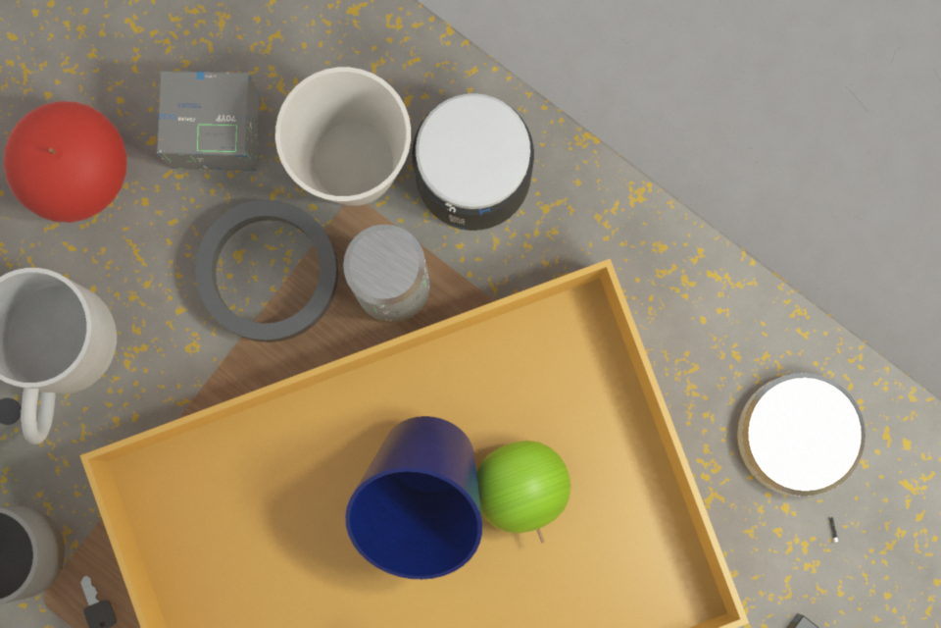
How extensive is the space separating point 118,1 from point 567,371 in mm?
419

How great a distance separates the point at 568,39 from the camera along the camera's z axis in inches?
82.95

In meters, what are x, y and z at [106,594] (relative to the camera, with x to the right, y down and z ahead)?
(-0.256, 0.197, 1.430)

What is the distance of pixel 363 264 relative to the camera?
131.6 cm

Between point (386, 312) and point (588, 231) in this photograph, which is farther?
point (588, 231)

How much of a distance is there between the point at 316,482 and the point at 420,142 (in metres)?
0.26

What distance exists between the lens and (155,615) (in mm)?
1399

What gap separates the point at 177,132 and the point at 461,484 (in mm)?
312

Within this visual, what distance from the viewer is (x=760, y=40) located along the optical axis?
82.92 inches

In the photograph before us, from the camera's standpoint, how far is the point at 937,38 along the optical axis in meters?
2.11

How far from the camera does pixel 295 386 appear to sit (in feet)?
4.59

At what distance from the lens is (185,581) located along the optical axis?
142.9 cm

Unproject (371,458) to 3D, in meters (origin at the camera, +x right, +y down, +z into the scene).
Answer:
(-0.069, 0.102, 1.436)

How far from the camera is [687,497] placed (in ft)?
4.60

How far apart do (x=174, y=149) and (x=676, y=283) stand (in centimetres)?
36.5
